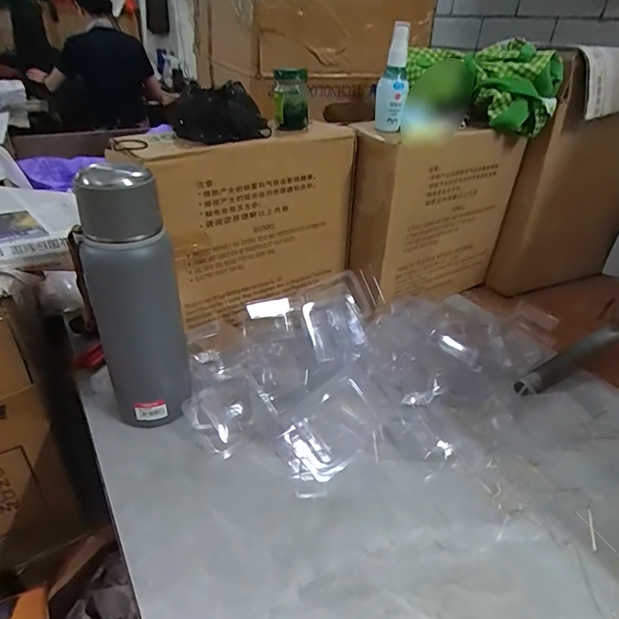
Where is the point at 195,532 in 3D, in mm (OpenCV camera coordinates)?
(-102, 199, 402)

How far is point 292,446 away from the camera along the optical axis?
48.0 centimetres

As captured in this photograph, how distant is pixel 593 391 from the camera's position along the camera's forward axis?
57.5cm

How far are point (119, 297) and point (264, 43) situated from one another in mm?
479

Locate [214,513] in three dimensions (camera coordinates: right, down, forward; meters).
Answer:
(-0.089, 0.190, 0.419)

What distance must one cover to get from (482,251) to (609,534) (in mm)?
467

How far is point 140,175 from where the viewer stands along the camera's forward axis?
37.4 centimetres

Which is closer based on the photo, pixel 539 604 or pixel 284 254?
pixel 539 604

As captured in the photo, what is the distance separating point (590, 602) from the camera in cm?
36.4

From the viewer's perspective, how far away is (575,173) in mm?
732

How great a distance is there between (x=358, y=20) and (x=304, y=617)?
80.4 cm

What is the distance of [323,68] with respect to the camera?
0.726m

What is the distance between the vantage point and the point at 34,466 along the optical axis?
24.46 inches

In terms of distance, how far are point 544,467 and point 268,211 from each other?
426mm

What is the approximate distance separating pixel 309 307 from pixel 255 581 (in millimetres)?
328

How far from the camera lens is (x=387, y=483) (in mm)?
457

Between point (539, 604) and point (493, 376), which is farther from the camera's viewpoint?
point (493, 376)

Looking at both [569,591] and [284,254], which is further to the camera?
[284,254]

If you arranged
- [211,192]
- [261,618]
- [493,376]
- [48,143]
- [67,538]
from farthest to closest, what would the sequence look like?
[48,143], [67,538], [493,376], [211,192], [261,618]

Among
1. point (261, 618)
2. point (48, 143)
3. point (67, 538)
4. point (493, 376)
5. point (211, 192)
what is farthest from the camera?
point (48, 143)

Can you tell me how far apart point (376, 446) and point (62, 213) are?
1.591 feet

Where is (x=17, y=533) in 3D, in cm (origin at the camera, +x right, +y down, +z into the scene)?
(-42.7, 32.8, 65.7)

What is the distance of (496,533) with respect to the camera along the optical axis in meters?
0.418
